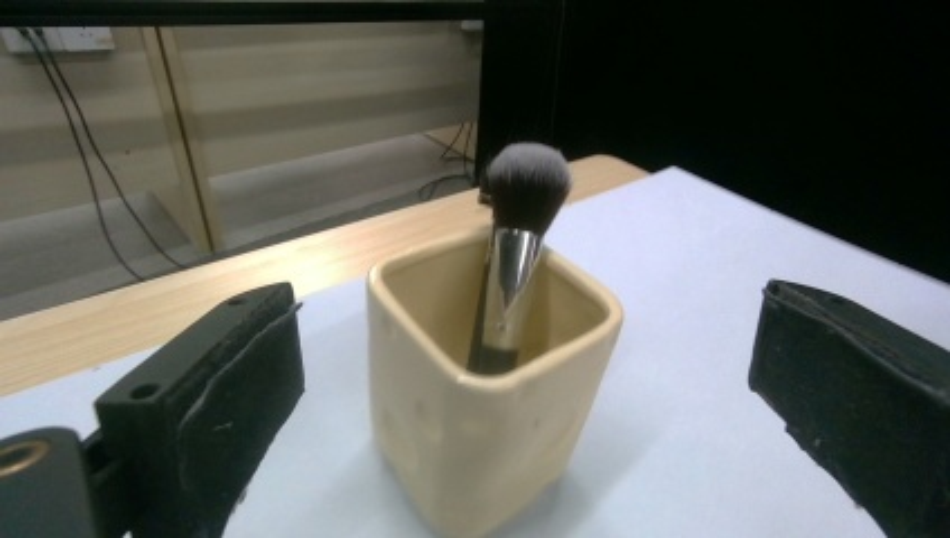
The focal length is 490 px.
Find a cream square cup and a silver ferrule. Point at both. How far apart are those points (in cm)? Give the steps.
Cream square cup: pixel (476, 433), depth ≈ 16.3 cm
Silver ferrule: pixel (516, 243), depth ≈ 20.5 cm
Offset in the image plane ≈ 6.8 cm
Depth offset = 20.5 - 16.3 = 4.2 cm
Total distance = √(offset in the image plane² + depth offset²) = √(6.8² + 4.2²) = 8.0 cm
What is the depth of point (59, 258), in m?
1.20
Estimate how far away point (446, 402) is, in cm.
16.0
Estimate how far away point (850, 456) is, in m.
0.07
